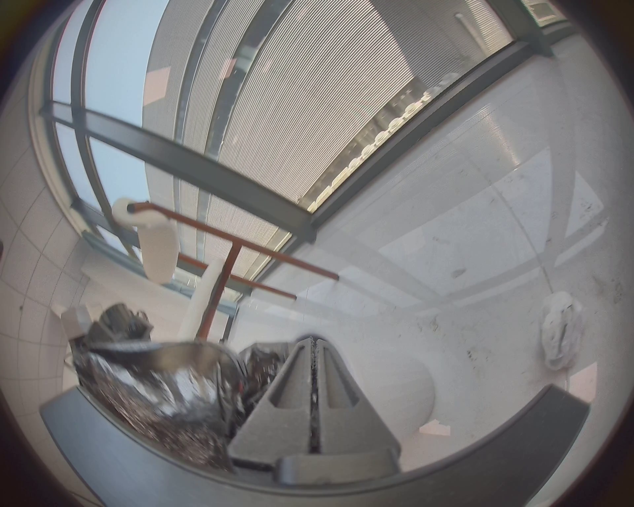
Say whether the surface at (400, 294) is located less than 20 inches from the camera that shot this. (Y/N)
Y

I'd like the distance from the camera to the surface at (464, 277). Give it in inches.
10.0 inches

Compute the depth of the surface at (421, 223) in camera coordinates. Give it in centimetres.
38.2 centimetres

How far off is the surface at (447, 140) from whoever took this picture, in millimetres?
359 millimetres

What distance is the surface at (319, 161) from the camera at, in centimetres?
63.5 centimetres

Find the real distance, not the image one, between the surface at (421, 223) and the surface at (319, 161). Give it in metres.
0.464 metres

